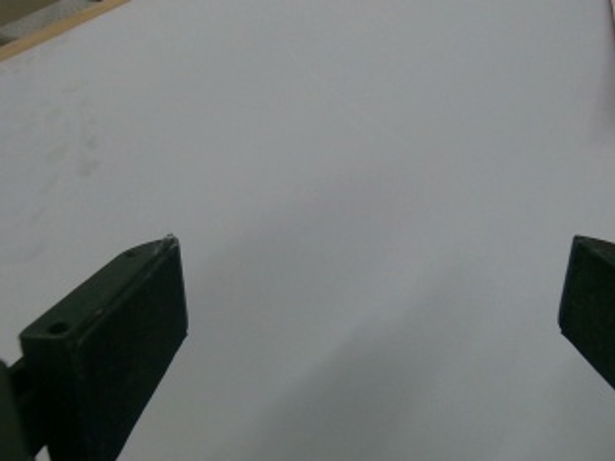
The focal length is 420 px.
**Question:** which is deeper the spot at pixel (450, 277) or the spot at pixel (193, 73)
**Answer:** the spot at pixel (193, 73)

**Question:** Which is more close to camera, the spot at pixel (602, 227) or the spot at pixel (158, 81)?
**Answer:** the spot at pixel (602, 227)

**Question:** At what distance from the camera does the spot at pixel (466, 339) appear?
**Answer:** 0.141 m

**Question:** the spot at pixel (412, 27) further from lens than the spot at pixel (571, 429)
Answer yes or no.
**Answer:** yes

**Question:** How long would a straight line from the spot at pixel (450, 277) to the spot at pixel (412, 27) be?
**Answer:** 0.182 m

